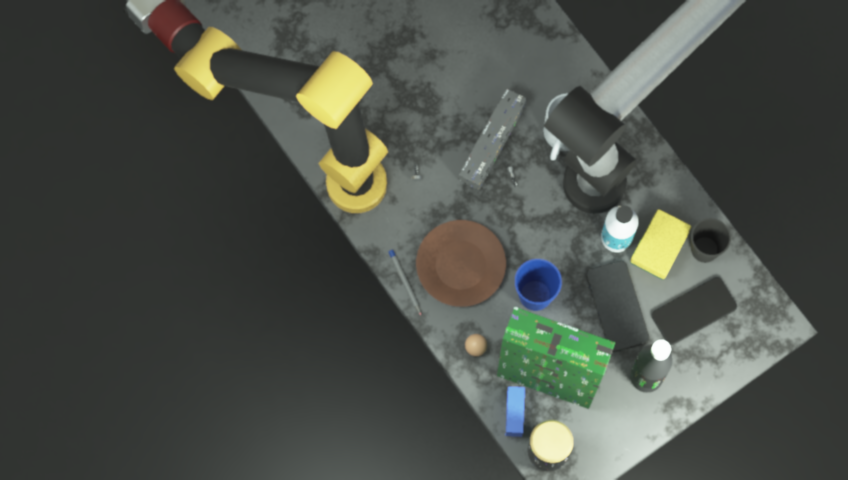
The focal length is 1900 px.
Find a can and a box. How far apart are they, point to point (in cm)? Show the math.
Can: at (550, 445), depth ≈ 327.5 cm
Box: at (553, 358), depth ≈ 312.4 cm
Offset in the image plane ≈ 16.0 cm
Depth offset = 327.5 − 312.4 = 15.1 cm
Straight-line distance = √(offset in the image plane² + depth offset²) = √(16.0² + 15.1²) = 22.0 cm
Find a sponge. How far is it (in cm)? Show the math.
Pixel: (660, 244)
Edges: (646, 270), (674, 218)
Size in the image = √((674 − 646)² + (270 − 218)²) = 59 px
True size ≈ 11.1 cm
Depth = focal length × true size / size in the image = 1900 × 11.1 / 59 = 357.5 cm
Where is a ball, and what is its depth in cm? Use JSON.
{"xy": [476, 345], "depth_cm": 339.5}
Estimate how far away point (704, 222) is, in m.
3.418
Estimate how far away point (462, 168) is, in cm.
348.8
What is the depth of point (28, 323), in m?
4.362
